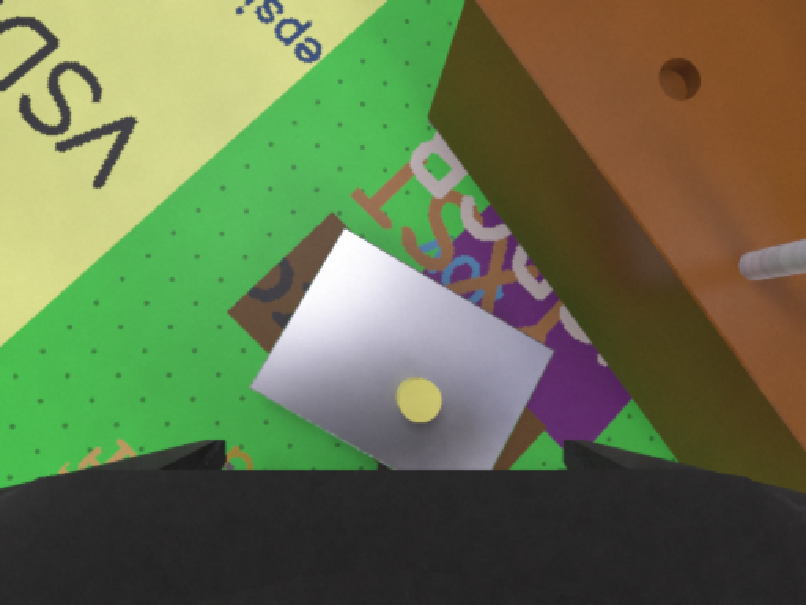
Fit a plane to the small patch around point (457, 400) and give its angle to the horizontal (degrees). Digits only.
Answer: 0
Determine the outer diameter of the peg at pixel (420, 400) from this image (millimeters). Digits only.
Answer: 12
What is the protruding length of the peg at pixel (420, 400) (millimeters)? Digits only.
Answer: 10
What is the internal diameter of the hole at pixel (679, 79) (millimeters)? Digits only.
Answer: 10
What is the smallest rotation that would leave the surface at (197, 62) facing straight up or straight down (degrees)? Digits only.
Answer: 0
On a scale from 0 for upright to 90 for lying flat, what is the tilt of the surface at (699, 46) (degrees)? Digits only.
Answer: 90
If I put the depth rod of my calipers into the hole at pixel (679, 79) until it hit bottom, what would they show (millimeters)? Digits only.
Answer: 5
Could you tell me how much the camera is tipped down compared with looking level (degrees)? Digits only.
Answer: 83
